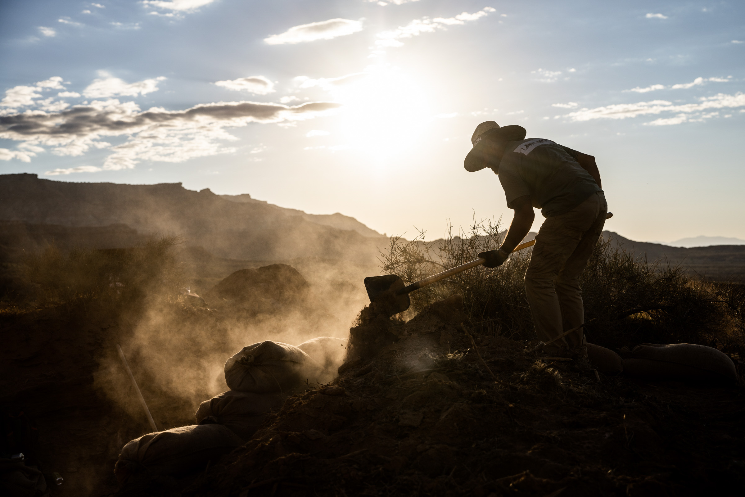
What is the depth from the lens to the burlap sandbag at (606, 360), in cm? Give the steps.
Opposite edges: (587, 354), (622, 366)
Physical size across the view ≈ 30.1 cm
Size in pixels = √((622 − 587)² + (366 − 354)²) = 37 px
Focal length ≈ 440 px
Depth = focal length × physical size / size in pixels = 440 × 30.1 / 37 = 357.9 cm
